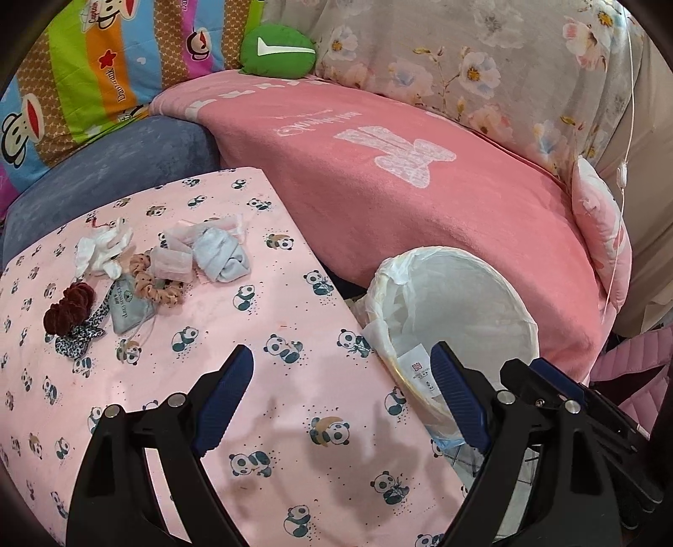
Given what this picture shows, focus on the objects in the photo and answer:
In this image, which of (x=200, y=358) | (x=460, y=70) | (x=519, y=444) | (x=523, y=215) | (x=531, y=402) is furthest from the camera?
(x=460, y=70)

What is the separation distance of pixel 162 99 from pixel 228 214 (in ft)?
2.552

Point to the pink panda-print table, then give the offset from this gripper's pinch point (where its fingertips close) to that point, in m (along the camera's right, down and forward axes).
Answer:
(261,320), offset (-0.081, 0.010, 0.119)

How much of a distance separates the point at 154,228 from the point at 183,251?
12.1 centimetres

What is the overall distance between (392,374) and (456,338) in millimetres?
256

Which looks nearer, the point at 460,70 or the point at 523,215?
the point at 523,215

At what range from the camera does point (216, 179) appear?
0.389m

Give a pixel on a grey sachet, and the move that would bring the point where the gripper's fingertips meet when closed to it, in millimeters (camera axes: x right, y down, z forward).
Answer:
(128, 305), offset (-238, -2, 84)

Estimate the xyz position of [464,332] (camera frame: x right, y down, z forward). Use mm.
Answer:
(215, 99, 416)

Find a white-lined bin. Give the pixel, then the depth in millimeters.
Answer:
(459, 303), 406 millimeters

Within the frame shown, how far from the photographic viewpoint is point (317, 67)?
2.949ft

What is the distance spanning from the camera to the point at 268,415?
19.4 cm

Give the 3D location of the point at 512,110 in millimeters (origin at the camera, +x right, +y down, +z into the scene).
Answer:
(584, -572, 611)

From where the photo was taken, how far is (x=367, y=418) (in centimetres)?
20.7

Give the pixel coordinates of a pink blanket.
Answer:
(421, 189)

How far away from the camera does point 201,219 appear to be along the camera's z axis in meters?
0.321

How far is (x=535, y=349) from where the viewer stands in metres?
0.265

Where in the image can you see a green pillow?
[278, 51]

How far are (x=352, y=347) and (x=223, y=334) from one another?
128 millimetres

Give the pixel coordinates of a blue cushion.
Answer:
[109,168]

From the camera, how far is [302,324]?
0.256 metres

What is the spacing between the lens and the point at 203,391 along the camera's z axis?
0.078 m

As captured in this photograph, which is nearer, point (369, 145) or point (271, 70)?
point (369, 145)
